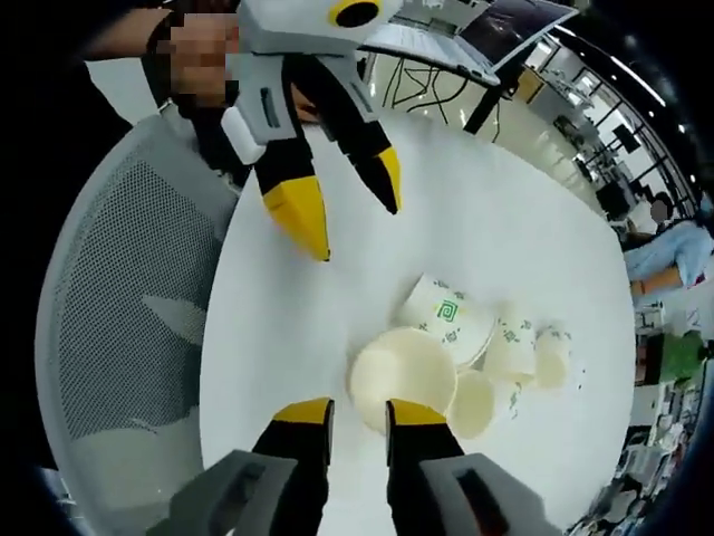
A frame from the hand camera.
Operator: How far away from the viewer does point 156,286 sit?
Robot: 18.9 centimetres.
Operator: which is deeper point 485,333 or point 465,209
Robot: Point 465,209.
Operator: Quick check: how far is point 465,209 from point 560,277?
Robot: 24.1 centimetres.
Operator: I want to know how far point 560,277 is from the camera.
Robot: 31.9 centimetres.
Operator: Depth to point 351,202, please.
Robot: 27.8 centimetres.
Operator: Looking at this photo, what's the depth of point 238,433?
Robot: 18.6 centimetres.
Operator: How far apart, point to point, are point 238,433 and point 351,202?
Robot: 29.7 centimetres.
